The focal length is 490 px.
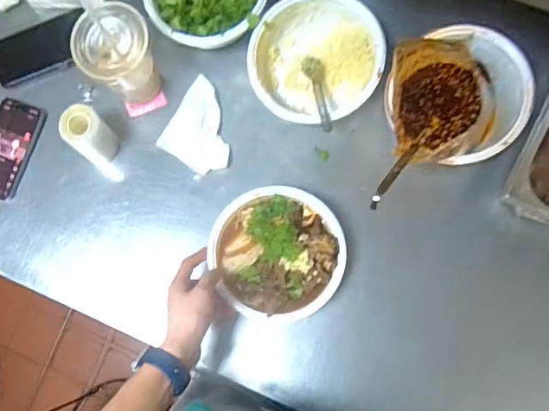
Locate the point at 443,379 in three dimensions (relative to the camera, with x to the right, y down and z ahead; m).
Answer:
(0.222, 0.233, 0.645)

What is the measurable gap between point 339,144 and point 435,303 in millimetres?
251

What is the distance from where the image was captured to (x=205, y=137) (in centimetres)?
71.0

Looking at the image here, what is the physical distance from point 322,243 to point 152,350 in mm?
247

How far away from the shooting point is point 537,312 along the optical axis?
0.67 metres

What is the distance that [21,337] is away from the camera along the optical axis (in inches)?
56.16

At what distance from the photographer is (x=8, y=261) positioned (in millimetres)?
687

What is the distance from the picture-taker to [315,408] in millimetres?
628

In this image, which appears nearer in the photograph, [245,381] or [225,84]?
[245,381]

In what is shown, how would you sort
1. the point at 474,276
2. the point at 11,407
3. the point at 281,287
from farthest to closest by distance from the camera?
the point at 11,407
the point at 474,276
the point at 281,287

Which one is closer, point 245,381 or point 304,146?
point 245,381

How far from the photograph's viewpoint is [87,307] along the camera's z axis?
67.0 centimetres

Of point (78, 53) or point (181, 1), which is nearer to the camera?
point (78, 53)

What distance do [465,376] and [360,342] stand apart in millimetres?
142

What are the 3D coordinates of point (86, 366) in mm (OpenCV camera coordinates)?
(-578, 492, 1399)

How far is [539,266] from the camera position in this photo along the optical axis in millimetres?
685

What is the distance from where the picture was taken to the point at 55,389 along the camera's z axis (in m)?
1.39

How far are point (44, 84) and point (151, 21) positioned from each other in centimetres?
19.0

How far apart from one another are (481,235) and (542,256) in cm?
8.2

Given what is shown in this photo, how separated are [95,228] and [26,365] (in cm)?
98.6

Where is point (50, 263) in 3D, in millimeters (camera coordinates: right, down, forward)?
(-328, 85, 687)

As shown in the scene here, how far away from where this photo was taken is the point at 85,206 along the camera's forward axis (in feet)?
2.31

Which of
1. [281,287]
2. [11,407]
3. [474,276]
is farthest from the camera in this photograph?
[11,407]
